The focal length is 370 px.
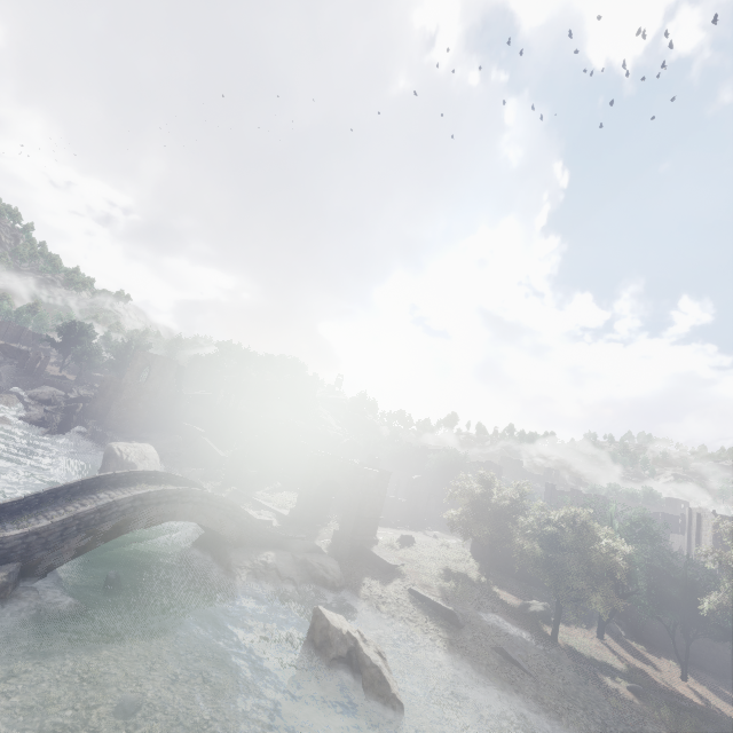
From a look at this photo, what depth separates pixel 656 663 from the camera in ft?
82.9

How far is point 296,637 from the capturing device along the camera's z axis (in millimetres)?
17594

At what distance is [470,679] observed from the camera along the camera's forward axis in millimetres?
17953

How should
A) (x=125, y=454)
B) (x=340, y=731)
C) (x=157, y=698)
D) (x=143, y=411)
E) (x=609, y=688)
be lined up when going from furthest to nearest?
(x=143, y=411)
(x=125, y=454)
(x=609, y=688)
(x=340, y=731)
(x=157, y=698)

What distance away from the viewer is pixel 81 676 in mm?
11961

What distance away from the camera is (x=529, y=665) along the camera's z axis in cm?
1964

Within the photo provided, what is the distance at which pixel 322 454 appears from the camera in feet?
110

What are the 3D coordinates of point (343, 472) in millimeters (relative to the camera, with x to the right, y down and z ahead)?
(-2002, 9033, 31250)

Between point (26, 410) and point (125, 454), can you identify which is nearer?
point (125, 454)

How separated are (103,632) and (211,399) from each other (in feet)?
162

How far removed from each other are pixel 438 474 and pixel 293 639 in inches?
2108

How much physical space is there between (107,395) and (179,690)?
51.7m

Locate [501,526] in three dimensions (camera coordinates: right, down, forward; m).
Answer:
(11.27, 13.38, 30.69)

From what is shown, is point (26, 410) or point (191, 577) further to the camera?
point (26, 410)

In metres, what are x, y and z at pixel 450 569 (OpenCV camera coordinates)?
(6.89, 16.63, 29.98)

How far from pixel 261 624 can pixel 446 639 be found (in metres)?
10.3

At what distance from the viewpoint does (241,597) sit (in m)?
19.9

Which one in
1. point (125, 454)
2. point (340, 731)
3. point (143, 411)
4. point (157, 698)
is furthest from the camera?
point (143, 411)

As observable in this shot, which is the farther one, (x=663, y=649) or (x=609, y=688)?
(x=663, y=649)

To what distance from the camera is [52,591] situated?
14.4 meters

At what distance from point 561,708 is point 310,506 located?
20791 millimetres

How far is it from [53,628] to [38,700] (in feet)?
11.1

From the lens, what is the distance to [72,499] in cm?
1780
